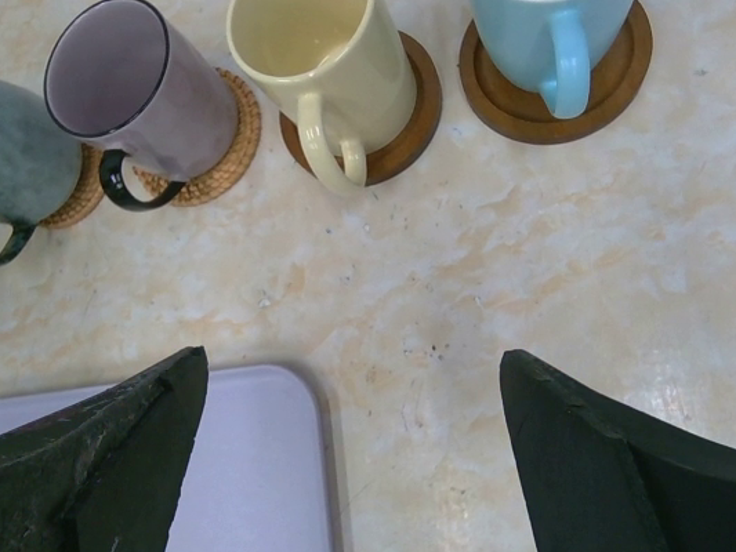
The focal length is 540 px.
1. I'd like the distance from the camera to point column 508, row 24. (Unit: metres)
0.247 m.
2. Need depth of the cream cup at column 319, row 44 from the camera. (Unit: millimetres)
340 mm.
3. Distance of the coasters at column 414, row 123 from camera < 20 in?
Yes.
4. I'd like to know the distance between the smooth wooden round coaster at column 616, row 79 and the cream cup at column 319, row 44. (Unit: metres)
0.178 m.
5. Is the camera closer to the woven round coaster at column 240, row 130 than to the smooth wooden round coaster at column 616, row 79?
No.
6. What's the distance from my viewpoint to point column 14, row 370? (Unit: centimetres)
40.9 cm.
